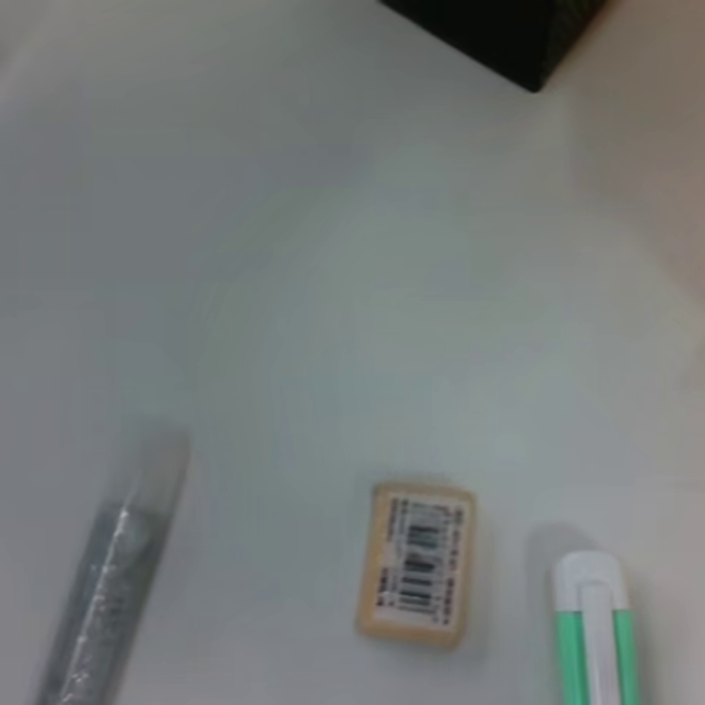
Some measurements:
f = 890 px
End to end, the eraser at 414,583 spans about 33 mm.
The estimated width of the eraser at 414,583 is 22 mm.
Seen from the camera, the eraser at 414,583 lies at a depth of 190 mm.
